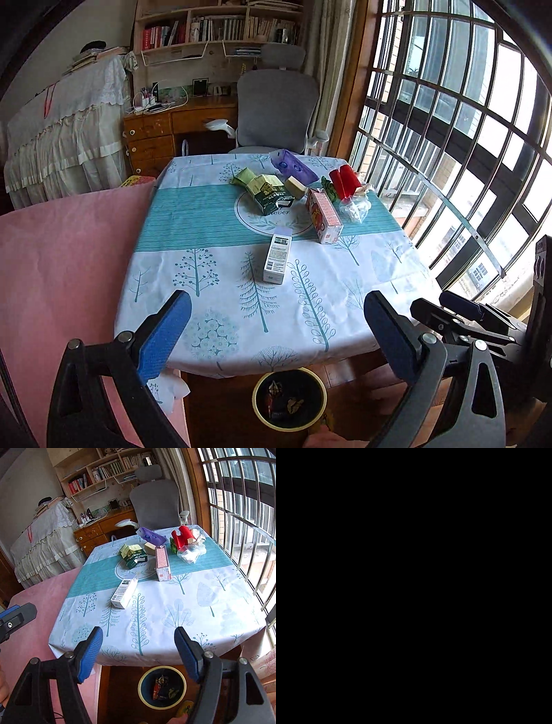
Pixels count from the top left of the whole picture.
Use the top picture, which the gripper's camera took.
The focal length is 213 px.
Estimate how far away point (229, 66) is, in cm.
125.4
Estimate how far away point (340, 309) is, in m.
0.34
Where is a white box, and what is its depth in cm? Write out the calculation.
Pixel: (277, 256)
Endpoints: (267, 253), (288, 257)
Size in pixels = √((288 - 267)² + (257 - 253)²) = 21 px
Actual size ≈ 3.6 cm
Distance from the camera = focal length × actual size / size in pixels = 213 × 3.6 / 21 = 36.5 cm
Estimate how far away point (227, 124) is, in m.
1.16
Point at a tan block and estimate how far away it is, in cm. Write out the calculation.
Pixel: (296, 187)
Endpoints: (286, 178), (304, 196)
Size in pixels = √((304 - 286)² + (196 - 178)²) = 25 px
Actual size ≈ 6.2 cm
Distance from the camera = focal length × actual size / size in pixels = 213 × 6.2 / 25 = 52.8 cm
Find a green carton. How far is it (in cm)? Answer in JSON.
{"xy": [267, 192], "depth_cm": 48.4}
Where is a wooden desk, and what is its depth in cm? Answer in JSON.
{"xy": [165, 127], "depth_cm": 108.4}
